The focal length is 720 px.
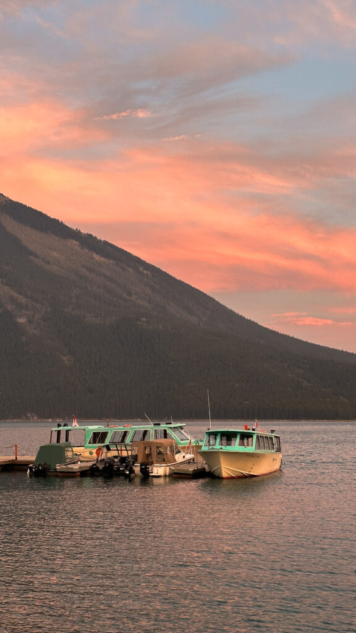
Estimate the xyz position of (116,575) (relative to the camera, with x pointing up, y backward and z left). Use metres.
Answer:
(-13.60, -37.62, 3.23)

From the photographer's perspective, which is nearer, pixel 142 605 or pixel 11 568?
pixel 142 605

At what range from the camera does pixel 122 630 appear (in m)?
29.3

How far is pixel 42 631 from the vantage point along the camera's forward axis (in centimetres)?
2920

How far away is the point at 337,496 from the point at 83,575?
134 feet

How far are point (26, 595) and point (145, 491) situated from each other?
38.6 m

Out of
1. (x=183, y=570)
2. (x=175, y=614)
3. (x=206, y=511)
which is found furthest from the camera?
(x=206, y=511)

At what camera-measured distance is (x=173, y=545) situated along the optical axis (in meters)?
45.4

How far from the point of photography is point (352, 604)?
3300 centimetres

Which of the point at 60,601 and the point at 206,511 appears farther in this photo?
the point at 206,511

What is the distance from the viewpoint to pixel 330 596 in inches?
1350

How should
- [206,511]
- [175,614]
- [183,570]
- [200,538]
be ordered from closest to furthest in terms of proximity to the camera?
[175,614]
[183,570]
[200,538]
[206,511]

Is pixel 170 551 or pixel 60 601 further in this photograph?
pixel 170 551

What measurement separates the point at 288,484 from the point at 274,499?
45.0 feet

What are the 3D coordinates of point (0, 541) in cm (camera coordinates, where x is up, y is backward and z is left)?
(-1470, -4681, 1160)

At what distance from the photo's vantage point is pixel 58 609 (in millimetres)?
31875

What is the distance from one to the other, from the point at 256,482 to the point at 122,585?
4444cm

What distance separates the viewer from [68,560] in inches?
1607

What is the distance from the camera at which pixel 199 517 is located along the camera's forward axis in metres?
56.2

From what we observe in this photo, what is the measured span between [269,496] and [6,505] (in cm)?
2446

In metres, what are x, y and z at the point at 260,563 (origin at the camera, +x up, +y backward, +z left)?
(-13.97, -40.59, -4.67)

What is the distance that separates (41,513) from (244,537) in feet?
61.6

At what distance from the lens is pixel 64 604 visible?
32469 mm
